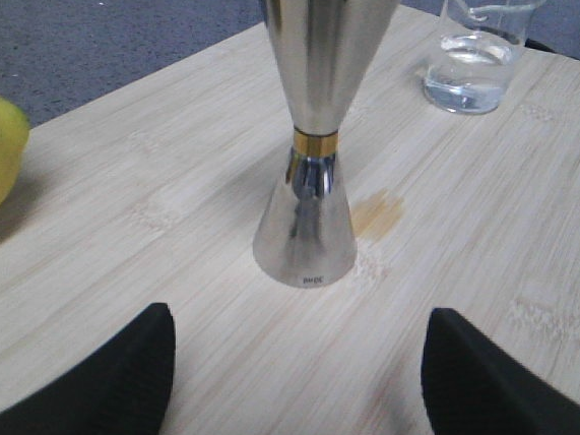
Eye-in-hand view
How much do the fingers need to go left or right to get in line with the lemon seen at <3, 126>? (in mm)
Left 101 mm
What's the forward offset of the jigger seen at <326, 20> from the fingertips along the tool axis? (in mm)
29 mm
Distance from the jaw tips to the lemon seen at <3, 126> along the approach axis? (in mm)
74 mm
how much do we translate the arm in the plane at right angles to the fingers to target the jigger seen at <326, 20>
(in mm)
Right 6 mm and up 69 mm
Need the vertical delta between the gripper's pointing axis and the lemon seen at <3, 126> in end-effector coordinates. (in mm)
Up 34 mm
